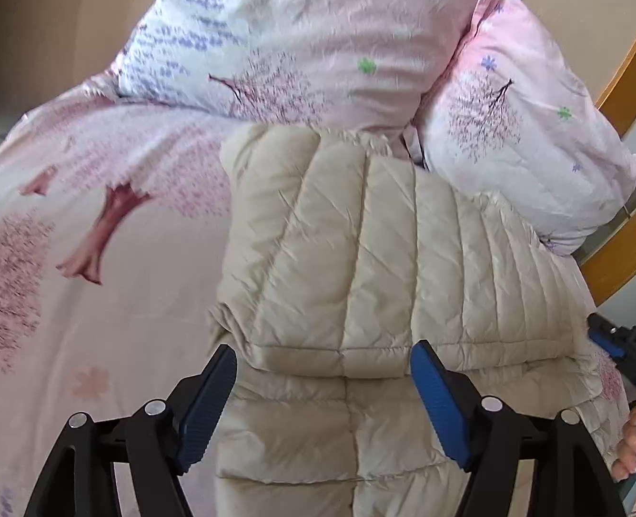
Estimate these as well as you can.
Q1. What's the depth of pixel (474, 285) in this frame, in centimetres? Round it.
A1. 20 cm.

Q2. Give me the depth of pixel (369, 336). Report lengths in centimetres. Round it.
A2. 16 cm.

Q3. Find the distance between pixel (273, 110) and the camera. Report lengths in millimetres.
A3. 303 mm.

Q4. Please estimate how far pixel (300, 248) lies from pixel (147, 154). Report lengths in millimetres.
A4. 191 mm.

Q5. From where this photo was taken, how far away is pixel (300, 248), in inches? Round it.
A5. 7 in.

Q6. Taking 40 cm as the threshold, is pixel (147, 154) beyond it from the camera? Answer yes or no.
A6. No.

